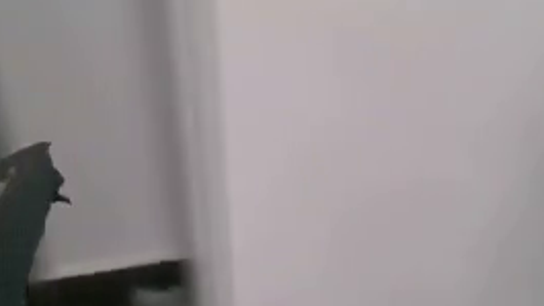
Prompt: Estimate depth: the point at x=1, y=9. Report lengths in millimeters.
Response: Maybe 563 mm.

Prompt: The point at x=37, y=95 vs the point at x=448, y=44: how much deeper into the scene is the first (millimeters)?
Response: Just about 236 mm.

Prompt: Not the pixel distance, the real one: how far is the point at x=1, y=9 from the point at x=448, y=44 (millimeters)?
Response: Somewhere around 378 mm.

